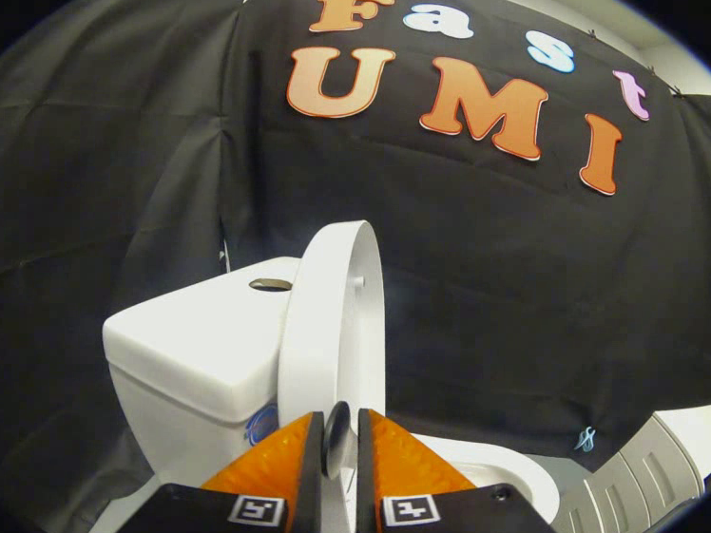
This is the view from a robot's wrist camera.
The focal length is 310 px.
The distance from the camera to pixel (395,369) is 47 in.
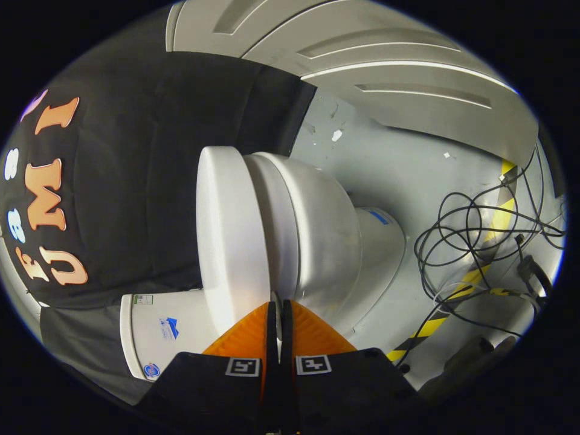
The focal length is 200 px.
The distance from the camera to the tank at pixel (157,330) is 14 in.
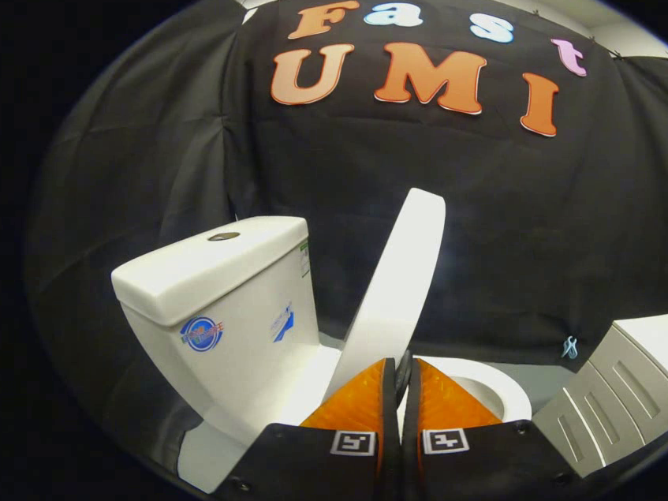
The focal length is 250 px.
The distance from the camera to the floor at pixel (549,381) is 34 in.
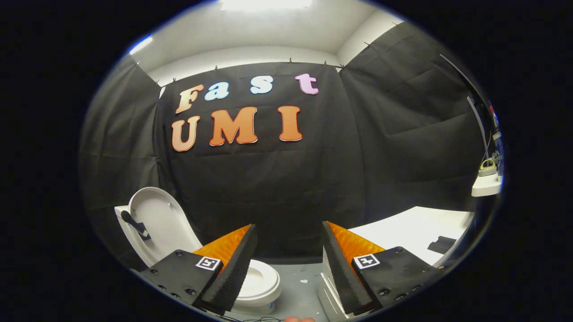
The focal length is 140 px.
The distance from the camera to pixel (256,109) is 45 in.
